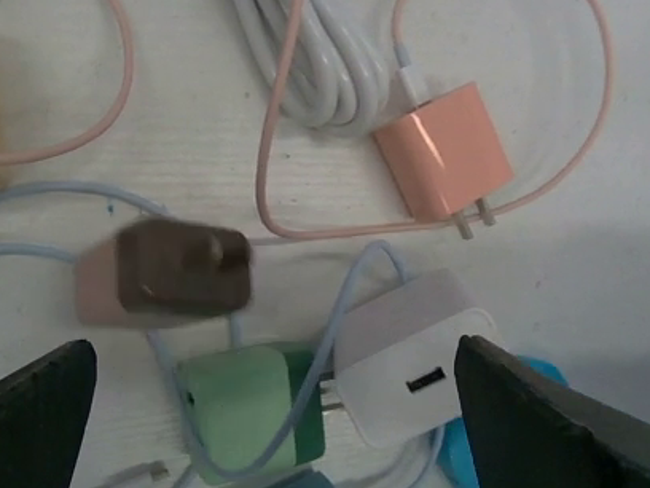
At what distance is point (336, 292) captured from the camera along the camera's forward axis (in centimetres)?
25.1

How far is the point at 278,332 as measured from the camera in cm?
24.2

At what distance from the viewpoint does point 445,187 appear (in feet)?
0.779

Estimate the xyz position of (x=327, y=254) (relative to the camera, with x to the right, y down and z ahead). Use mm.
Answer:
(1, 4, 249)

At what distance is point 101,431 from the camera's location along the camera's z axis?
8.64 inches

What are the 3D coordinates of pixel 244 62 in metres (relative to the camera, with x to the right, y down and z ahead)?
(-0.031, -0.070, 0.238)

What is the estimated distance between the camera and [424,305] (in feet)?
0.687

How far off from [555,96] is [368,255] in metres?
0.120

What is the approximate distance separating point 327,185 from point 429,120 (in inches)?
1.86

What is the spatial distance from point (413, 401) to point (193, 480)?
9.2cm

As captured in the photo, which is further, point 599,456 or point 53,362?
point 53,362

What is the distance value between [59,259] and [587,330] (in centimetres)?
23.3

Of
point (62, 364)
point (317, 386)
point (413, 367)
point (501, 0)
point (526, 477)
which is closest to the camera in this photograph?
point (526, 477)

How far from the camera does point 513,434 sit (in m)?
0.110

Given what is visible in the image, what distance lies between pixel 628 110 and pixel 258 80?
0.185 meters

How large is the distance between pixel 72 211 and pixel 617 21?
0.264 metres

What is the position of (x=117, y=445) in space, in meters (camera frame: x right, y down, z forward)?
(-0.075, 0.073, 0.221)

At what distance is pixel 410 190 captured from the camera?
9.76 inches

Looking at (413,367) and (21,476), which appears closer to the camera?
(21,476)

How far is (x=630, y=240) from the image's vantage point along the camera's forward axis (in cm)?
30.3

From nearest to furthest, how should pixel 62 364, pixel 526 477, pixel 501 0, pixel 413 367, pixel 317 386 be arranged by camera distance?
pixel 526 477, pixel 62 364, pixel 413 367, pixel 317 386, pixel 501 0

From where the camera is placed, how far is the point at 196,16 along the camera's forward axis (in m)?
0.232

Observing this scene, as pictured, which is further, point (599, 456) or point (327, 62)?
point (327, 62)
